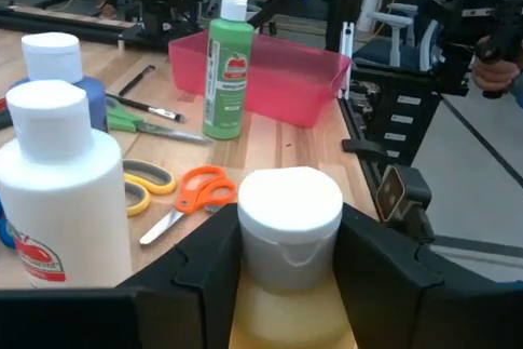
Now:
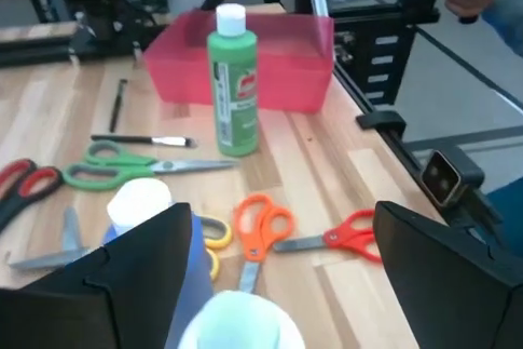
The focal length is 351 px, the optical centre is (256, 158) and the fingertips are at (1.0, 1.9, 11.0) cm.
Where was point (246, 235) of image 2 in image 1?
[186, 191]
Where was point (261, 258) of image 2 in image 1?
[188, 211]
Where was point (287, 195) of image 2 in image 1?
[242, 176]
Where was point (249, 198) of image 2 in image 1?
[206, 167]
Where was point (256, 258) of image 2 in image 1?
[183, 209]
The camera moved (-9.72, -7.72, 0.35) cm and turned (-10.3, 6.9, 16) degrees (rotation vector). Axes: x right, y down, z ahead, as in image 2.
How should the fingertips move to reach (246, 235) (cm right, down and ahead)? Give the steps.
Same point in image 1: (186, 191)
Lens distortion: small
Without the rotation = (186, 191) rotated by (10.3, -6.9, -16) degrees = (145, 153)
Disparity in x = 145 - 246 = -101 px
Pixels from centre = 145 - 256 = -111 px
Depth = (focal length * move right - pixels from centre * move ahead) / disparity = (351 * (-9.72) - (-111) * 0.35) / (-101) = (-3411.72 - (-38.85)) / (-101) = -3372.87 / (-101) = 33.4 cm
Right of the camera = (x - centre x) * depth / focal length = (246 - 256) * 33.4 / 351 = -1.0 cm
Down from the camera = (y - centre y) * depth / focal length = (235 - 158) * 33.4 / 351 = 7.3 cm
From the fingertips = (right, down, depth) - fingertips = (-1.0, 7.3, 33.4) - (1.0, 1.9, 11.0) = (-2.0, 5.4, 22.4) cm
Between the fingers? no
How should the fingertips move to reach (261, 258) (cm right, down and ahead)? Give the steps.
Same point in image 1: (188, 211)
Lens distortion: small
Without the rotation = (188, 211) rotated by (10.3, -6.9, -16) degrees = (154, 172)
Disparity in x = 154 - 261 = -107 px
Pixels from centre = 154 - 256 = -102 px
Depth = (focal length * move right - pixels from centre * move ahead) / disparity = (351 * (-9.72) - (-102) * 0.35) / (-107) = (-3411.72 - (-35.7)) / (-107) = -3376.02 / (-107) = 31.6 cm
Right of the camera = (x - centre x) * depth / focal length = (261 - 256) * 31.6 / 351 = 0.5 cm
Down from the camera = (y - centre y) * depth / focal length = (258 - 158) * 31.6 / 351 = 9.0 cm
From the fingertips = (right, down, depth) - fingertips = (0.5, 9.0, 31.6) - (1.0, 1.9, 11.0) = (-0.5, 7.1, 20.6) cm
Between the fingers? no
